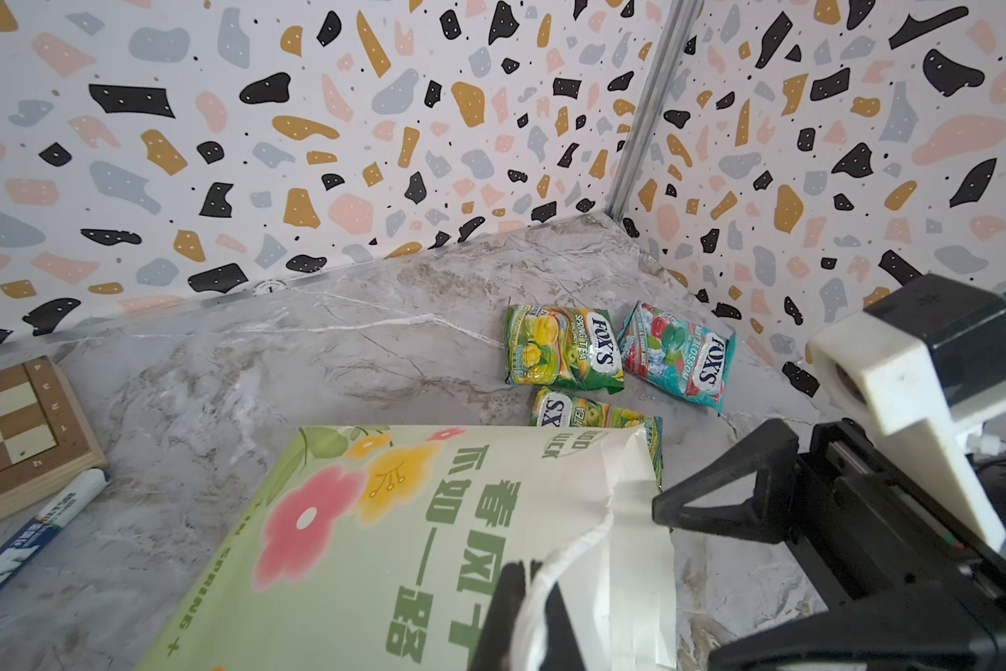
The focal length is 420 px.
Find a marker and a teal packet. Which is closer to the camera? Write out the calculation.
Marker: pixel (94, 478), depth ≈ 34.0 cm
Teal packet: pixel (676, 354), depth ≈ 54.4 cm
Compare the depths: 34.0 < 54.4
Closer: marker
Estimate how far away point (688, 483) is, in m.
0.21
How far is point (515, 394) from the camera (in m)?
0.50
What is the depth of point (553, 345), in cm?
51.1
